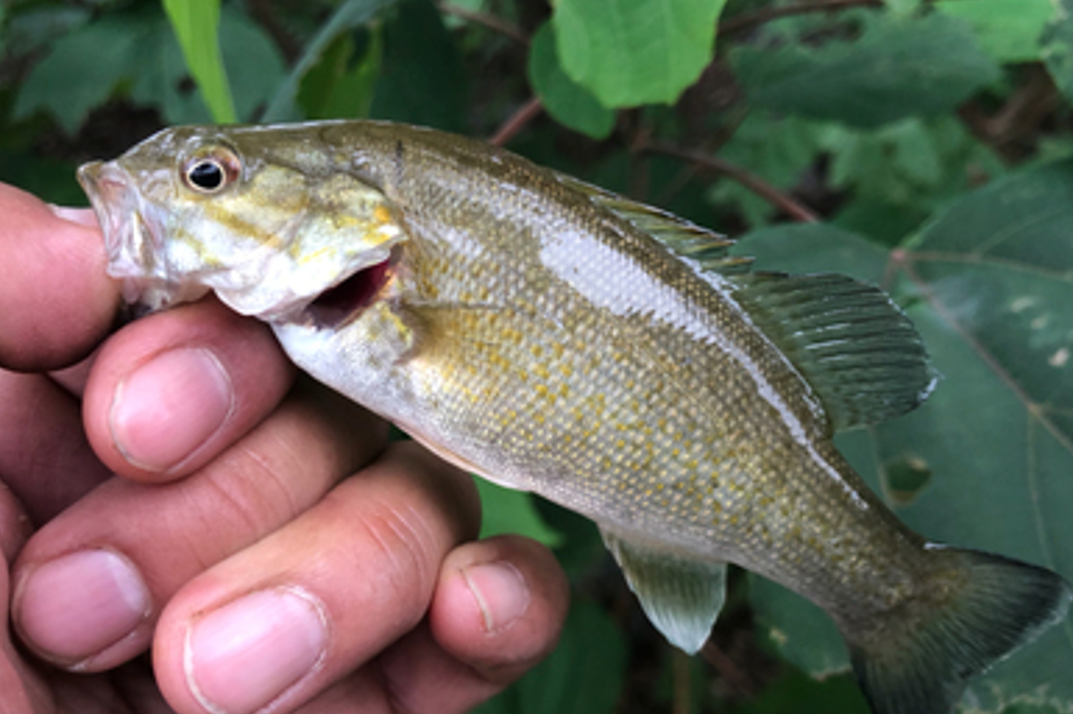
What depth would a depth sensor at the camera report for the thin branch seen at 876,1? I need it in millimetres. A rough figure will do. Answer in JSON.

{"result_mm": 242}

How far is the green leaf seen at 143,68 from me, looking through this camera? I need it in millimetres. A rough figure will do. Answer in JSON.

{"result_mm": 255}

